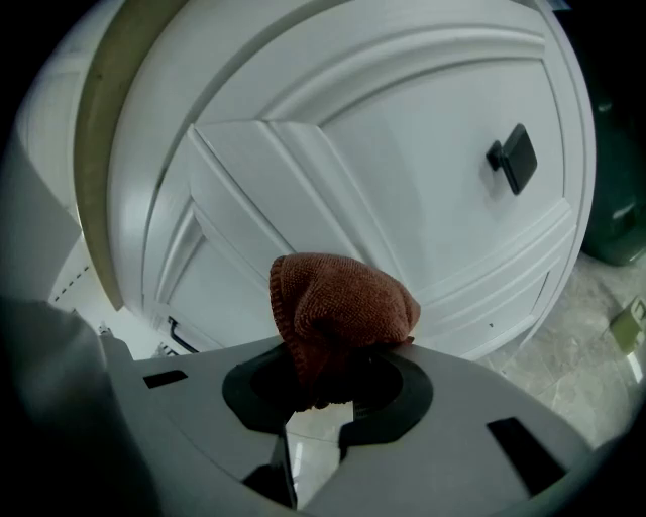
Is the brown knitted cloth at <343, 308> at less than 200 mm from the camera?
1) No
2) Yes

2)

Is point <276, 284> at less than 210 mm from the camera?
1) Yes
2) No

1)

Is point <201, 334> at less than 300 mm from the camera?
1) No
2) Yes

2)

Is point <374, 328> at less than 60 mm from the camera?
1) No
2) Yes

1)

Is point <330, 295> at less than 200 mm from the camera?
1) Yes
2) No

1)

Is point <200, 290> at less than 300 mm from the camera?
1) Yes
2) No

1)

